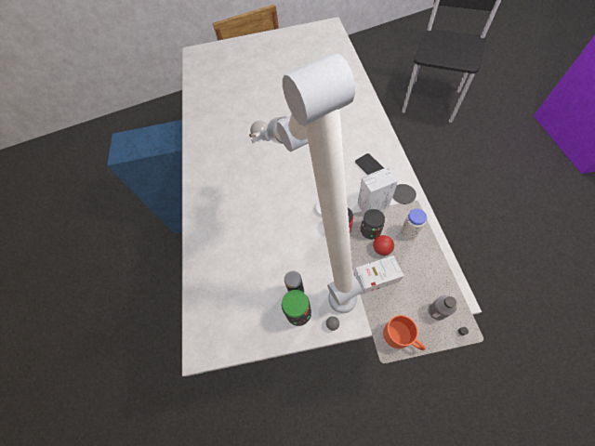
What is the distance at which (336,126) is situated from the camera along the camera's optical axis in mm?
431

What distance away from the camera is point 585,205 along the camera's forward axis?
198.4cm

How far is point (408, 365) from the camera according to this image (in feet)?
5.33

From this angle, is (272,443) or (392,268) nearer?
(392,268)

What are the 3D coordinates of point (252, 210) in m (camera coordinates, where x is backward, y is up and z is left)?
(-1.168, 0.049, 0.175)

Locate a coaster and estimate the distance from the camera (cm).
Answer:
(404,194), 113.8 cm

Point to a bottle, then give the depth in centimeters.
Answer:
(442, 308), 84.6 centimeters

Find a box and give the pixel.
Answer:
[378, 274]

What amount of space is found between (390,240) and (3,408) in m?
2.31

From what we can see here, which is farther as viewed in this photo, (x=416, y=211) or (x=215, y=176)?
(x=215, y=176)

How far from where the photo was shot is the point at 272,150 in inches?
51.44

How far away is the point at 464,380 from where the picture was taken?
157.1cm

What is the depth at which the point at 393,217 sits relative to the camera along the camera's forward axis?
1.10m

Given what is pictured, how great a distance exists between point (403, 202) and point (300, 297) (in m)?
0.55

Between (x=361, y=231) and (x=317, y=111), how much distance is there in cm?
72.8

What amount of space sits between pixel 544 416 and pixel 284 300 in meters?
1.57

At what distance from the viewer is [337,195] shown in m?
0.53

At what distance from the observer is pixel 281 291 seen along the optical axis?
1.00 m

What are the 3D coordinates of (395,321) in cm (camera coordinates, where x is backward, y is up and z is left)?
(-92.3, -30.4, -30.1)

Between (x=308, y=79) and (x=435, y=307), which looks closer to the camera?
(x=308, y=79)
